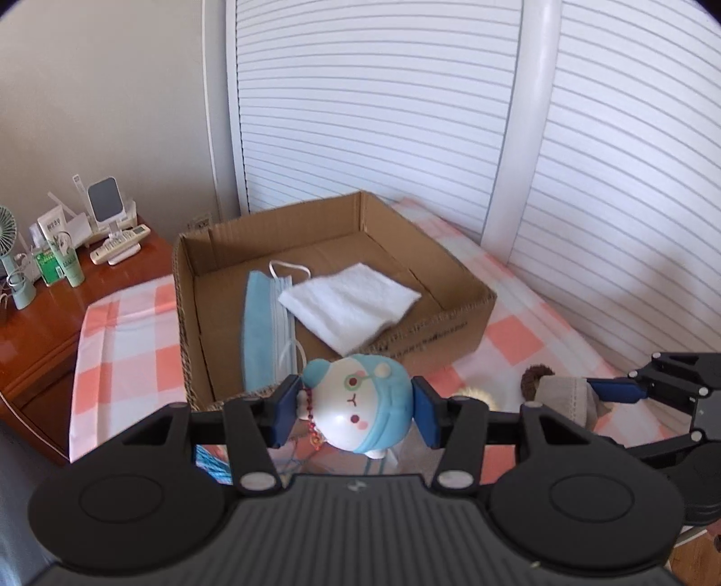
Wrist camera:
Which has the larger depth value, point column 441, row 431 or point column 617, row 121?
Looking at point column 441, row 431 and point column 617, row 121, the one further back is point column 617, row 121.
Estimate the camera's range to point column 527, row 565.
The estimated depth of point column 527, row 565 from the camera is 3.5 cm.
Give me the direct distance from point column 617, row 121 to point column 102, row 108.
The direct distance between point column 617, row 121 and point column 102, row 108 works out to 99.4 cm.
